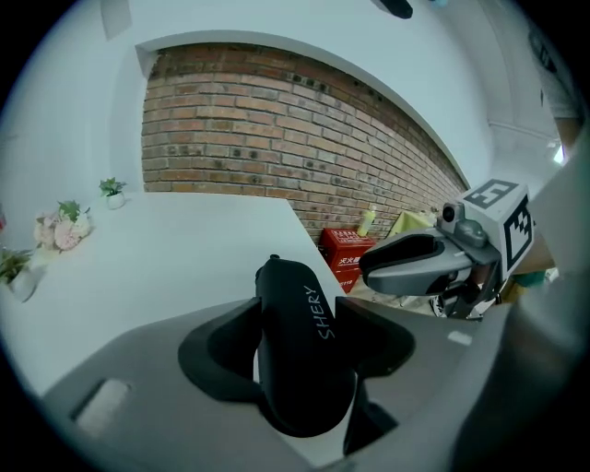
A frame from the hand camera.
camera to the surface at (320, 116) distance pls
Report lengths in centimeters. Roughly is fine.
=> Somewhere near 57 centimeters.
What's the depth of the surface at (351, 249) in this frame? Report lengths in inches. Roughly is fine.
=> Somewhere near 32 inches.
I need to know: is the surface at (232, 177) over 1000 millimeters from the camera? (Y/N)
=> N
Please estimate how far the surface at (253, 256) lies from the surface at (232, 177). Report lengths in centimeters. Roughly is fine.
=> Around 55 centimeters, point to point.
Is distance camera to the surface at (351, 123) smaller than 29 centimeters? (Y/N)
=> N
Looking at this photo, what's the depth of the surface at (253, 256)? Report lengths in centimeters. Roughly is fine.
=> The camera is 23 centimeters from the surface at (253, 256).
